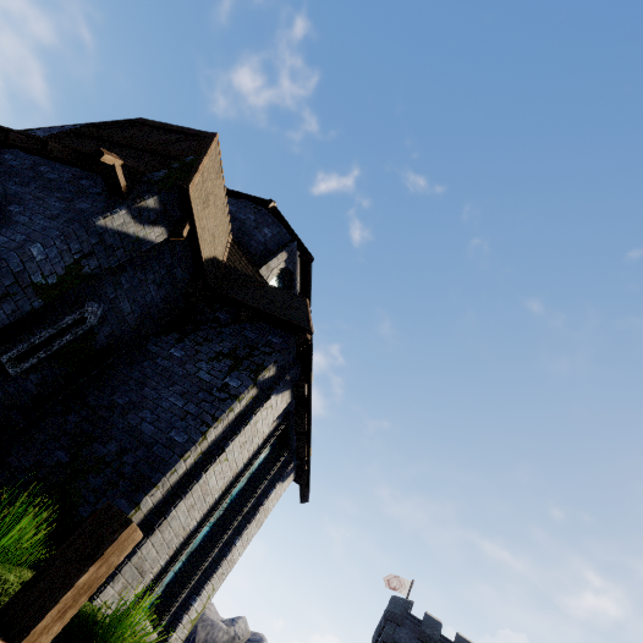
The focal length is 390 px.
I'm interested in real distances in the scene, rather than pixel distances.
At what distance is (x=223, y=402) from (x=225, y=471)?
1.44 m

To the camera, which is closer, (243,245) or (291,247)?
(243,245)

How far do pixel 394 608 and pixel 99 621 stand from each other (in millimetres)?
34482

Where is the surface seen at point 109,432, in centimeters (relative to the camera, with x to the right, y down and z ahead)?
(-388, 201, 699)

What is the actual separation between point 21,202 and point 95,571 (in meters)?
7.11

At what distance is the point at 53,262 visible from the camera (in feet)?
20.7

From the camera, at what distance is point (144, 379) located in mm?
7937

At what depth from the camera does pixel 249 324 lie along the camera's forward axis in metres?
9.31

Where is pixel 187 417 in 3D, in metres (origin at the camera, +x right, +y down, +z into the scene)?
(-2.54, 1.81, 7.28)

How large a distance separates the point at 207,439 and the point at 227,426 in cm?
58

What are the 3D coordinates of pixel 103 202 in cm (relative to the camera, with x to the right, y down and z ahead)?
(-413, -224, 722)

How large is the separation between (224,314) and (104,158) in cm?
422

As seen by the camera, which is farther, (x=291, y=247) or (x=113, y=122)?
(x=291, y=247)

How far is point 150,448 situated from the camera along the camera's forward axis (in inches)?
267

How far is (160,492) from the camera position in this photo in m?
6.43

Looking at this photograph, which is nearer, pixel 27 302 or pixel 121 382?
pixel 27 302

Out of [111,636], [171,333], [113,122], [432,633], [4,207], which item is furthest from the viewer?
[432,633]

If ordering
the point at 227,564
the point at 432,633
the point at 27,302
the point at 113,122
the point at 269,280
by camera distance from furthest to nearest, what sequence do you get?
the point at 432,633
the point at 269,280
the point at 113,122
the point at 227,564
the point at 27,302

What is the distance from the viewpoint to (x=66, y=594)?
2.93 m

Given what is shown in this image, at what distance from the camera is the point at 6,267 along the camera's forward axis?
226 inches

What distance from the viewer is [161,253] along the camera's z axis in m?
8.53

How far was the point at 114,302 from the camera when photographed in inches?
310

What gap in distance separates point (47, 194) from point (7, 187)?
103cm
